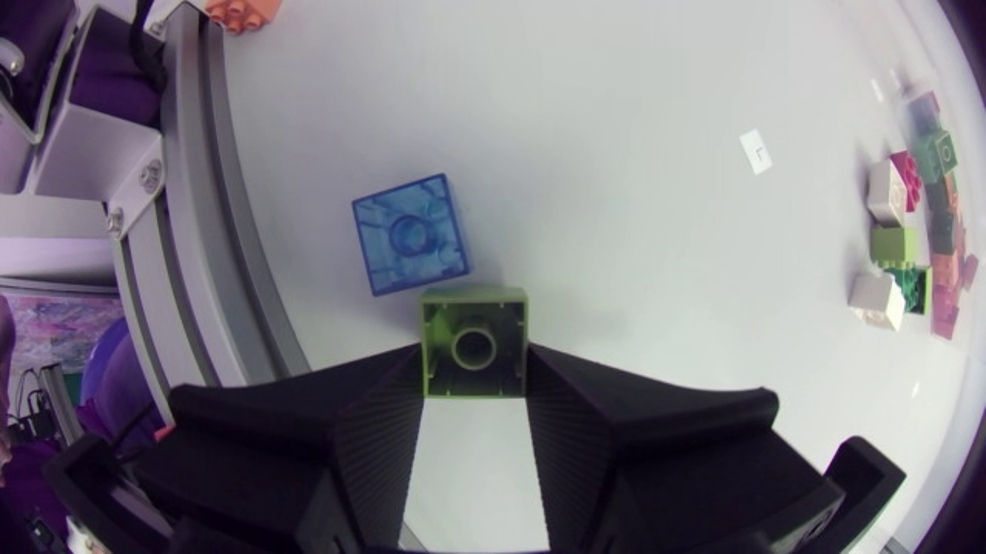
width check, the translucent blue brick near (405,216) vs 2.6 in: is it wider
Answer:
no
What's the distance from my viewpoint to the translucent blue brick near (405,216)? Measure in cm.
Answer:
11 cm, roughly.
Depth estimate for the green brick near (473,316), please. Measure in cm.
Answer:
Somewhere near 10 cm.
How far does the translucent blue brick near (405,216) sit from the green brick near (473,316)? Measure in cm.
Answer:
Estimated: 4 cm.
